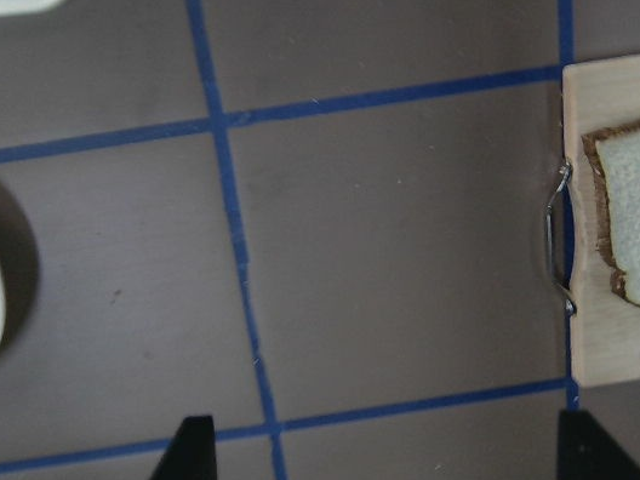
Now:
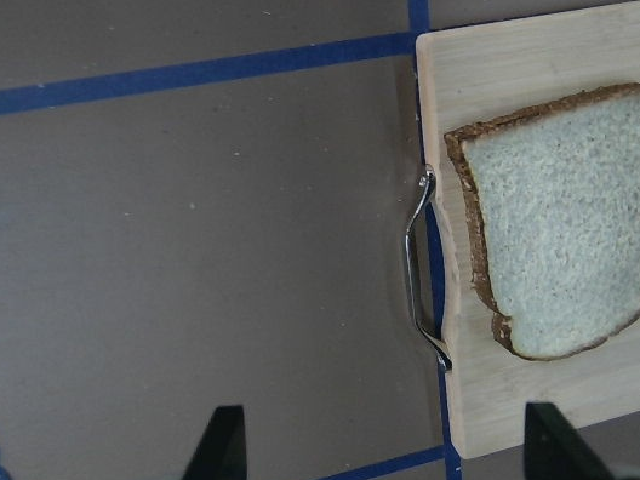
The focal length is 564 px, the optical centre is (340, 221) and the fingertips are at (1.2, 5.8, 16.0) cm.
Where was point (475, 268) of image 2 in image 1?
[600, 235]
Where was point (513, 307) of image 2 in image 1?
[628, 264]
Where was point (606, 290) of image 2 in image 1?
out of view
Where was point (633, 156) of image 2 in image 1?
out of view
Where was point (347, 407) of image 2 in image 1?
[494, 338]
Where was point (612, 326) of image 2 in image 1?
out of view
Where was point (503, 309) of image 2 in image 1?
[620, 266]
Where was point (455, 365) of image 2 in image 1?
[579, 310]
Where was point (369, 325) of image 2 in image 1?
[515, 276]
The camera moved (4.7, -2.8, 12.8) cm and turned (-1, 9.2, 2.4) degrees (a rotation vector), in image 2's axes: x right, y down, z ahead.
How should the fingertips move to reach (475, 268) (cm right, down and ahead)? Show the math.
Match in image 1: (600, 235)
Lens distortion: small
With the camera's turn undone = (600, 235) rotated by (1, -9.2, -2.4) degrees = (497, 216)
Shift in y = 216 - 268 = -52 px
Pixels from centre = 216 - 221 = -5 px
Depth = (focal length * move down - pixels from centre * move ahead) / shift = (564 * (-2.8) - (-5) * 12.8) / (-52) = (-1579.2 - (-64)) / (-52) = -1515.2 / (-52) = 29.1 cm
Right of the camera = (x - centre x) * depth / focal length = (475 - 340) * 29.1 / 564 = 7.0 cm
Down from the camera = (y - centre y) * depth / focal length = (268 - 221) * 29.1 / 564 = 2.4 cm
From the fingertips = (right, down, depth) - fingertips = (7.0, 2.4, 29.1) - (1.2, 5.8, 16.0) = (5.8, -3.4, 13.1) cm
Is that point where the fingertips would close? no
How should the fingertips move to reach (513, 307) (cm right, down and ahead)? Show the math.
Match in image 1: (628, 264)
Lens distortion: small
With the camera's turn undone = (628, 264) rotated by (1, -9.2, -2.4) degrees = (523, 242)
Shift in y = 242 - 307 = -65 px
Pixels from centre = 242 - 221 = 21 px
Depth = (focal length * move down - pixels from centre * move ahead) / shift = (564 * (-2.8) - 21 * 12.8) / (-65) = (-1579.2 - 268.8) / (-65) = -1848 / (-65) = 28.4 cm
Right of the camera = (x - centre x) * depth / focal length = (513 - 340) * 28.4 / 564 = 8.7 cm
Down from the camera = (y - centre y) * depth / focal length = (307 - 221) * 28.4 / 564 = 4.3 cm
From the fingertips = (right, down, depth) - fingertips = (8.7, 4.3, 28.4) - (1.2, 5.8, 16.0) = (7.5, -1.5, 12.4) cm
Is that point where the fingertips would close? no
